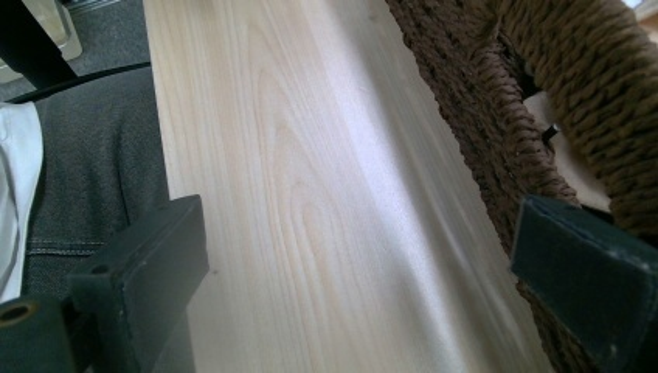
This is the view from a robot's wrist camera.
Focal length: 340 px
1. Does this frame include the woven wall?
yes
